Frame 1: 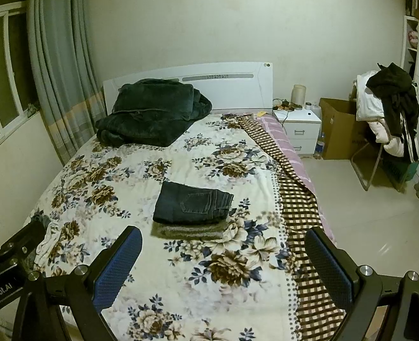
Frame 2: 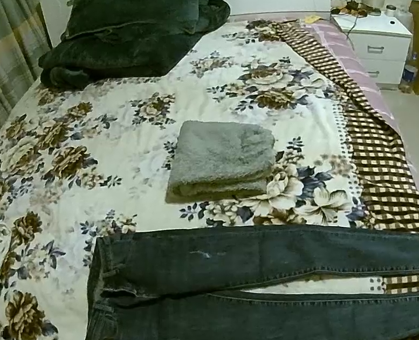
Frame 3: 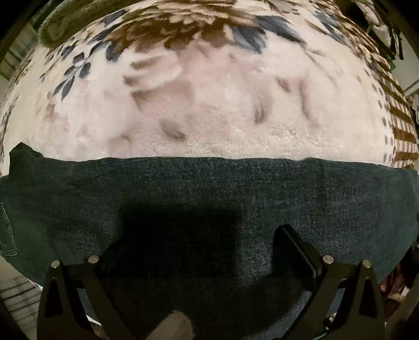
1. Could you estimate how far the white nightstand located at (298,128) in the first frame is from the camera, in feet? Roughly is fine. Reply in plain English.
The camera is 6 ft from the white nightstand located at (298,128) in the first frame.
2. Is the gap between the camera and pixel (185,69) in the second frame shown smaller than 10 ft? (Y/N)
Y
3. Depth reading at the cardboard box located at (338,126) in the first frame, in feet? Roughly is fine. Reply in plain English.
About 5 ft from the camera.
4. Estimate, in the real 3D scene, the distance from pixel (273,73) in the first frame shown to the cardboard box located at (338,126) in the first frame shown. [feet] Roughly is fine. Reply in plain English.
It comes to 3 ft.
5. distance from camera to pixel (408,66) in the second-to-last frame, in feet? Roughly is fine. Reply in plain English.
6 ft, roughly.
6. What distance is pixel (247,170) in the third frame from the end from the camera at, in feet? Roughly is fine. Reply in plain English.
4 ft or so.
